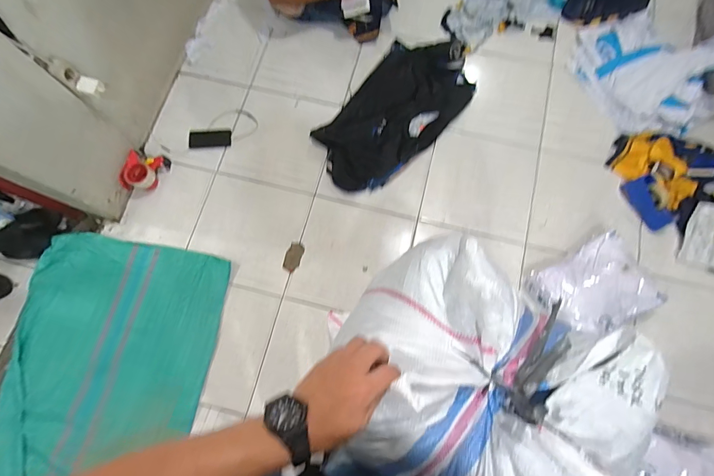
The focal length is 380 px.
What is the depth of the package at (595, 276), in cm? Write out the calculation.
Opposite edges: (540, 305), (623, 241)
Real span ≈ 35.2 cm
Span in the image = √((623 − 540)² + (305 − 241)²) = 105 px
Depth = focal length × real span ÷ span in the image = 380 × 35.2 ÷ 105 = 127.4 cm
